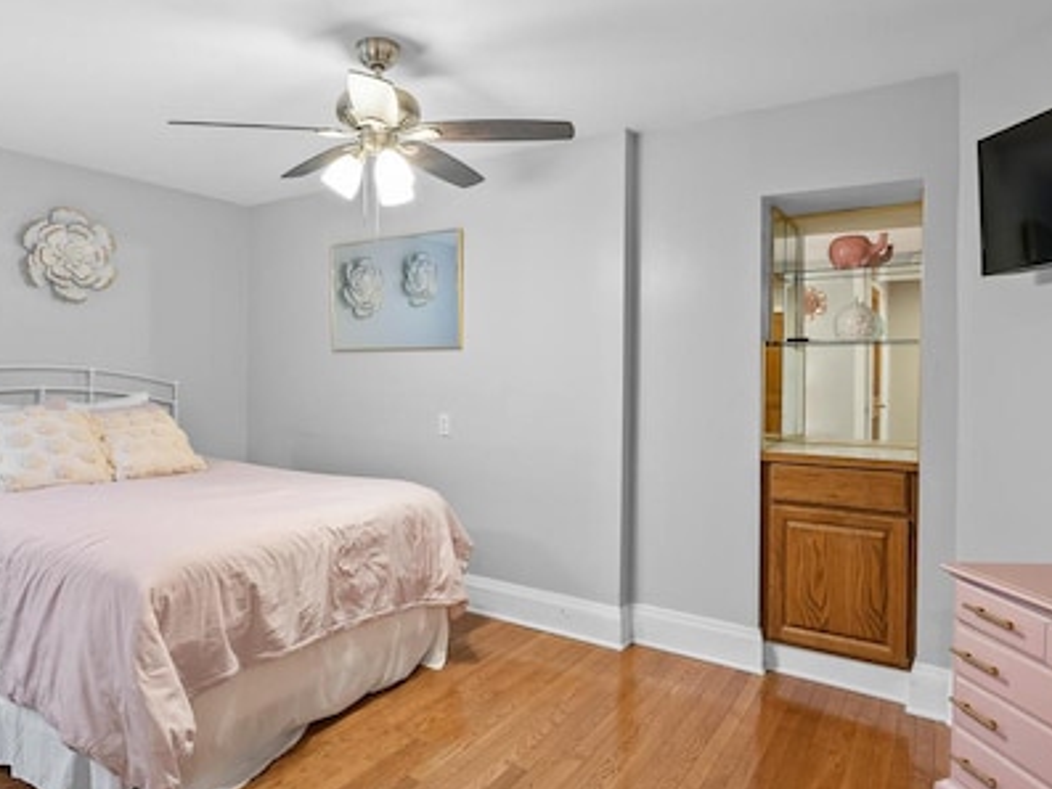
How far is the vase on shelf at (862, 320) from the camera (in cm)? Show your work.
Opposite edges: (833, 322), (883, 322)
Actual size ≈ 22.8 cm
Size in the image = 883 − 833 = 50 px
Focal length ≈ 700 px
Distance from the camera = focal length × actual size / size in the image = 700 × 22.8 / 50 = 319.2 cm
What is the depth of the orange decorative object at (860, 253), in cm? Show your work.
Opposite edges: (827, 252), (893, 250)
Actual size ≈ 30.1 cm
Size in the image = √((893 − 827)² + (252 − 250)²) = 66 px
Distance from the camera = focal length × actual size / size in the image = 700 × 30.1 / 66 = 319.2 cm
